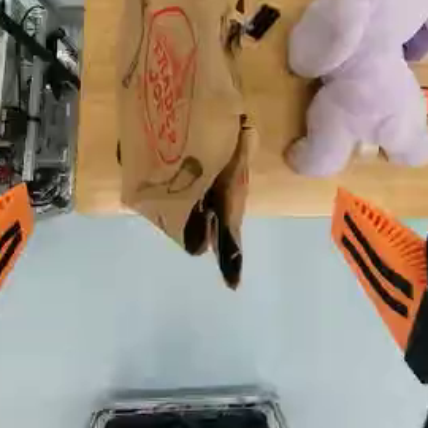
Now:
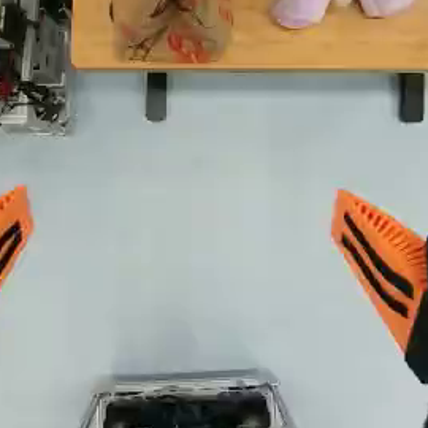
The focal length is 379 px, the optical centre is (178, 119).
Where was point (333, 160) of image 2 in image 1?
hidden
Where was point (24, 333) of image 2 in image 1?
[23, 420]
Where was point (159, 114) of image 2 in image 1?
hidden
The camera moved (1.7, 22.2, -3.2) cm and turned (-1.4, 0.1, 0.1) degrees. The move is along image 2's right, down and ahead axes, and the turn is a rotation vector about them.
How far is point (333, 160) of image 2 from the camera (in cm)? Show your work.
In image 1: hidden, so can't triangulate
Estimated depth: about 127.1 cm
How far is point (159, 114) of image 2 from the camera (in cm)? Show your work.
In image 1: hidden, so can't triangulate
Estimated depth: about 129.4 cm
